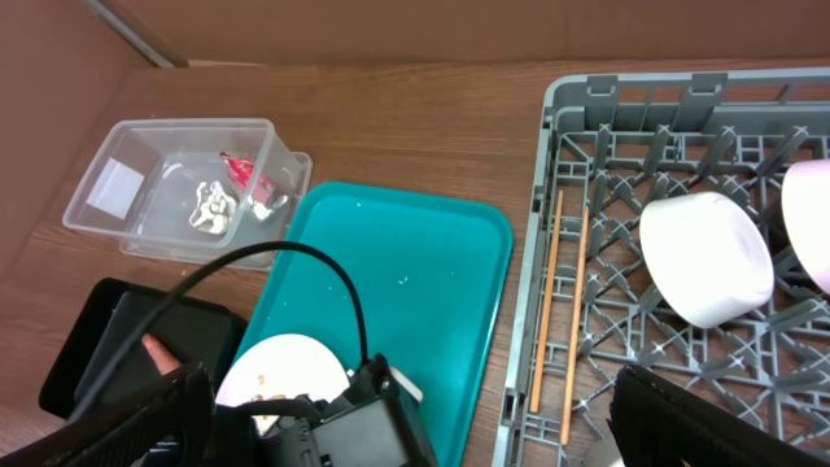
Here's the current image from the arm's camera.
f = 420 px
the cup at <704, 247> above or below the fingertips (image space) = above
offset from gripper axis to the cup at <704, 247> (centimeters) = right 22.8, down 7.5
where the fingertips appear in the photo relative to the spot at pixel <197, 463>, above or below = above
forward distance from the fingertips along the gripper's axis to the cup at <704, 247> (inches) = 8.7
